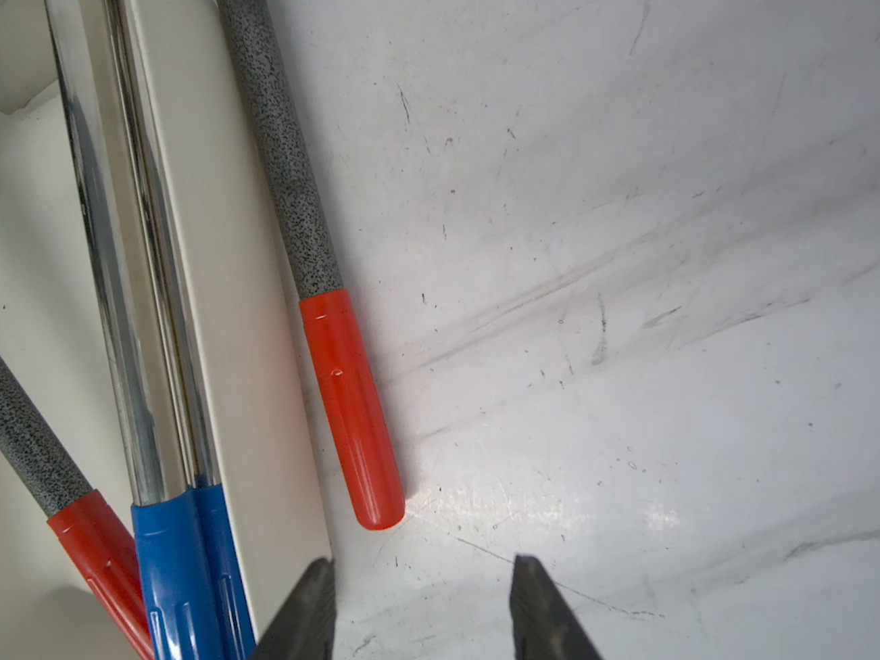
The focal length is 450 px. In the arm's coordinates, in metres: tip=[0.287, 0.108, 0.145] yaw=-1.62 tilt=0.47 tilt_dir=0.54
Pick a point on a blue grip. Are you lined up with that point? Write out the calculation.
Blue grip: pixel (178, 596)
Where the gripper would land: (502, 417)
Offset right in the picture ≈ -0.131 m
Offset up in the picture ≈ -0.069 m
Picture right, in the arm's axes = (cos(yaw), sin(yaw)) = (cos(-1.62), sin(-1.62)) = (-0.049, -0.999)
Picture up, in the arm's axes = (-sin(yaw), cos(yaw)) = (0.999, -0.049)
Move = offset right × picture right + offset up × picture up = -0.131 × (-0.049, -0.999) + (-0.069) × (0.999, -0.049) = (-0.063, 0.134) m
Goal = tip + move = (0.287, 0.108) + (-0.063, 0.134) = (0.224, 0.242) m
Length of the move = √((-0.063)² + 0.134²) = 0.148 m
Lined up (within 0.02 m)? 0.148 ≥ 0.02, so no
